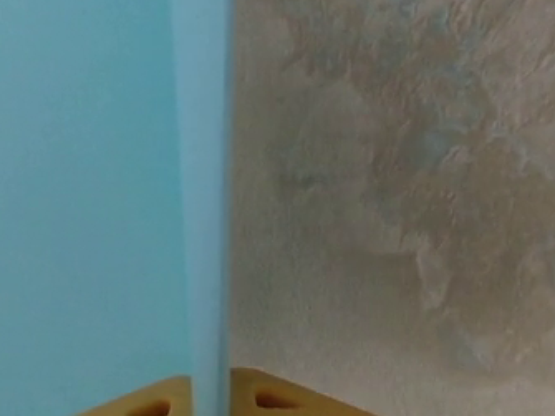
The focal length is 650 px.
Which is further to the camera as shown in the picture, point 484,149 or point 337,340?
point 337,340

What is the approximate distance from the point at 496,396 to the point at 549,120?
5.4 cm

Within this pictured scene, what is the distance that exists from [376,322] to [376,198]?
0.086 feet

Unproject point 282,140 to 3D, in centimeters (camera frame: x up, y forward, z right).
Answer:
(1.5, 14.5, 0.1)

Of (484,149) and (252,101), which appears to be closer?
(484,149)

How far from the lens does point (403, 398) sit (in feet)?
0.461

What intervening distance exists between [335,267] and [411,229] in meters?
0.019

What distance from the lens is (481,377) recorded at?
5.21 inches

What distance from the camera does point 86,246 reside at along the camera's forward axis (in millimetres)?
133

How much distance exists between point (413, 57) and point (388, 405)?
0.072 m

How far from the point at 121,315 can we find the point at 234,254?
32 mm

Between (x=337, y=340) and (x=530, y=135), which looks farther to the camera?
(x=337, y=340)

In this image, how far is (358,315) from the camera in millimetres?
142

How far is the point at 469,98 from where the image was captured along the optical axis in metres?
0.125

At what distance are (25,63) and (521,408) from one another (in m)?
0.118

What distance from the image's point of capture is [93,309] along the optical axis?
0.446 ft

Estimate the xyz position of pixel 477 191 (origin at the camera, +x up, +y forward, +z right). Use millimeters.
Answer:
(3, 127, 38)

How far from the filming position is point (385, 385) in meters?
0.142

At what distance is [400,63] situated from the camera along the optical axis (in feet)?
0.426

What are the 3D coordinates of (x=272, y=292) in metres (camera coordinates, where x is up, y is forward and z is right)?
(-0.019, 0.152, -0.002)

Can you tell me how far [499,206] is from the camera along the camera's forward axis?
4.95 inches
